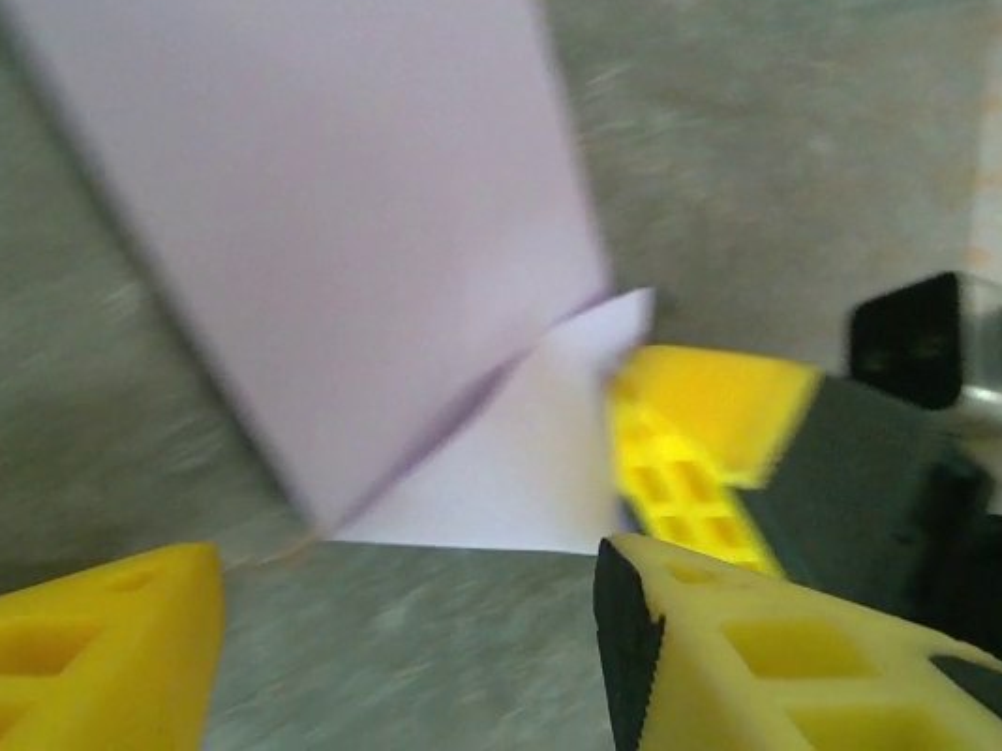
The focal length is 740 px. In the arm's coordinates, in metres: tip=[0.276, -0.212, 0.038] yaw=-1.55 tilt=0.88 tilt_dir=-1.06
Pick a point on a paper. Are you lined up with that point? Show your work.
Paper: pixel (286, 47)
Going straight down, the gripper lands at: (261, 515)
Error right in the image ≈ 0.007 m
Error up in the image ≈ 0.073 m
Image right, in the arm's axes = (cos(yaw), sin(yaw)) = (cos(-1.55), sin(-1.55)) = (0.021, -1.000)
Image up, in the arm's axes = (-sin(yaw), cos(yaw)) = (1.000, 0.021)
Move = error right × image right + error up × image up = 0.007 × (0.021, -1.000) + 0.073 × (1.000, 0.021) = (0.073, -0.005) m
Goal = tip + move = (0.276, -0.212) + (0.073, -0.005) = (0.349, -0.217) m
Distance to move = √(0.073² + (-0.005)²) = 0.073 m
Lined up (within 0.02 m)? 0.073 ≥ 0.02, so no
